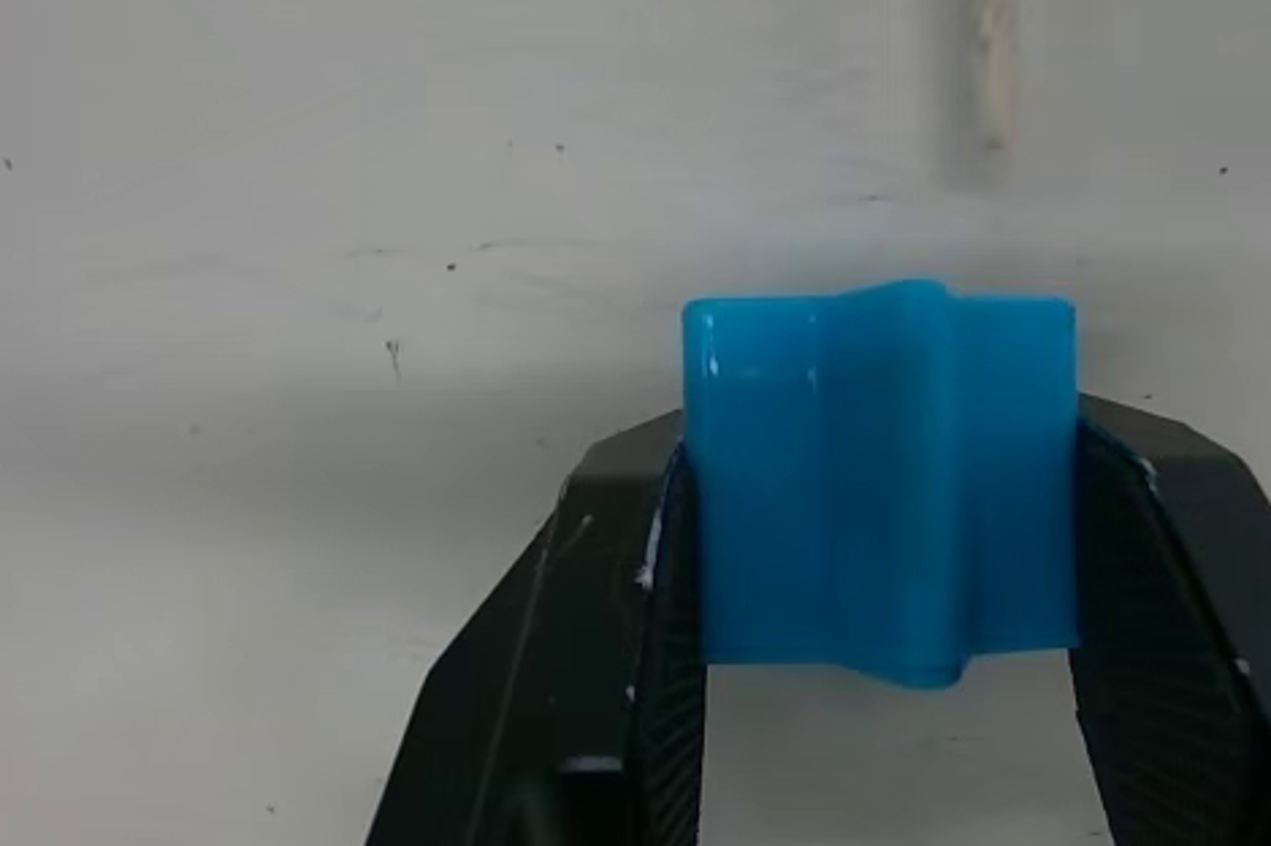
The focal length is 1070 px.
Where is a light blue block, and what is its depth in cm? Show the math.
Pixel: (876, 446)
Edges: (879, 288), (879, 673)
Size in the image = 673 - 288 = 385 px
Physical size ~ 2.9 cm
Depth = focal length * physical size / size in the image = 1070 * 2.9 / 385 = 8.1 cm
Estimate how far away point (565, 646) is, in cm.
6.5
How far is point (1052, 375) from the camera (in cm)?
8.4
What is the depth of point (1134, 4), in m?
0.10
